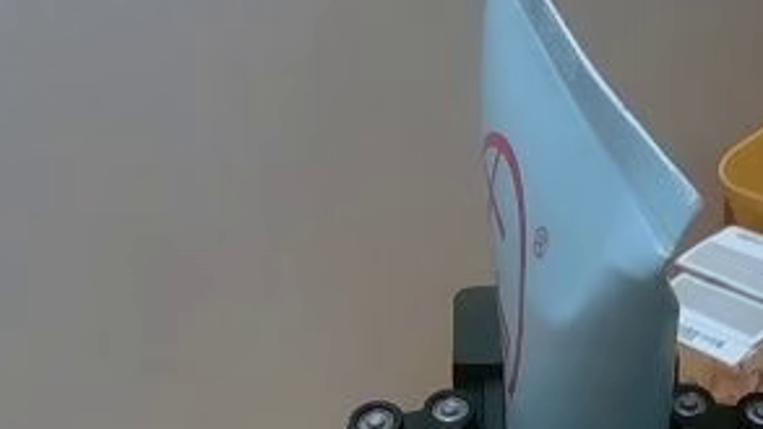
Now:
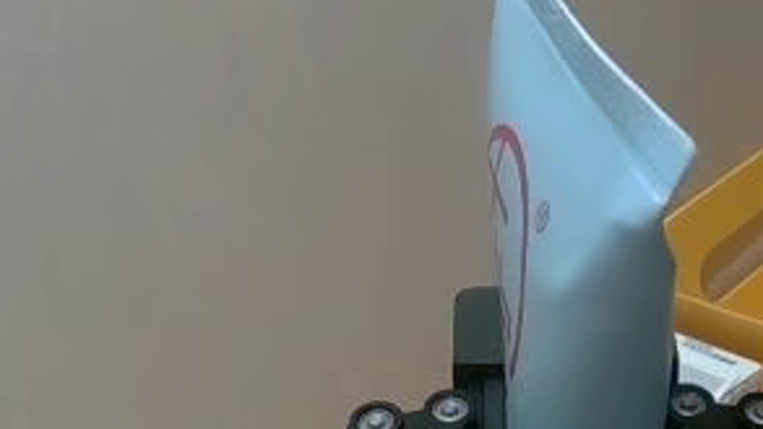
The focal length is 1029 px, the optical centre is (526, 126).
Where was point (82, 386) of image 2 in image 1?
[206, 260]
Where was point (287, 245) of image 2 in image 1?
[388, 142]
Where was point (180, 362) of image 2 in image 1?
[293, 244]
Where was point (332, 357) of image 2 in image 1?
[430, 247]
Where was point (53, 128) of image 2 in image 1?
[177, 29]
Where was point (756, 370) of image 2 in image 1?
out of view
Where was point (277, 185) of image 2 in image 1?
[378, 86]
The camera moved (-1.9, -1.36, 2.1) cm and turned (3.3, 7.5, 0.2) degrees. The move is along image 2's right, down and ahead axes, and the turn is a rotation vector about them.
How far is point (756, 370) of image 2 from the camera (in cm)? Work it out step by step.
In image 1: out of view, so can't triangulate
Estimated depth: about 39.1 cm
